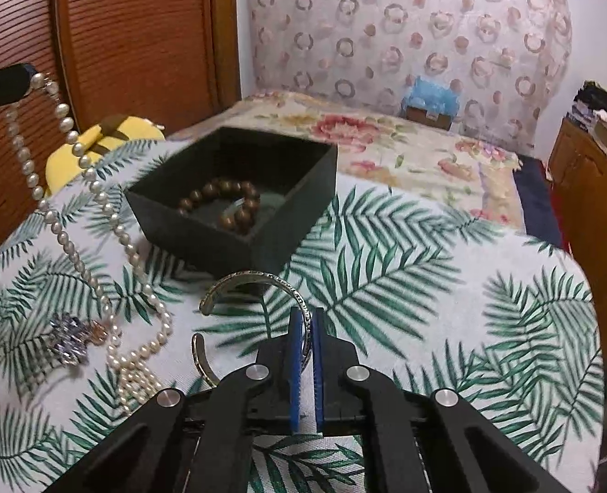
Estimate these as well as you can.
1. Estimate the real-world distance between the surface at (459, 145) and the surface at (125, 214). In centimetres, please. Leave out the unit.
119.9
2. Could you estimate how far the surface at (323, 122) is from the camera? In centimetres, please. Leave out the unit.
112.1
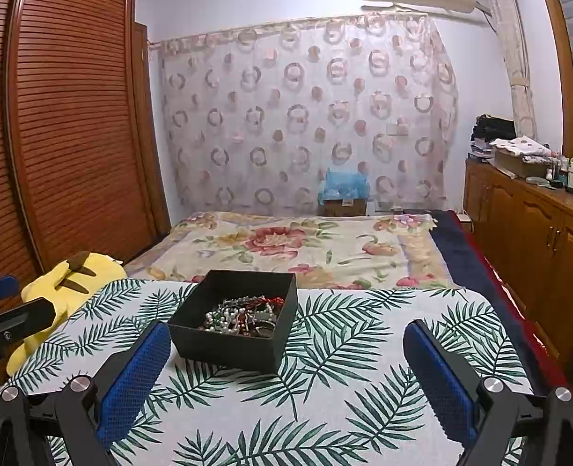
3. Estimate the real-world distance between the surface at (313, 30) and the surface at (457, 302). In centimetres, please. Leave out the unit.
210.1
4. Could you estimate how far the surface at (242, 370) is from the camera? In centimetres, please. Leave out the unit.
29.7
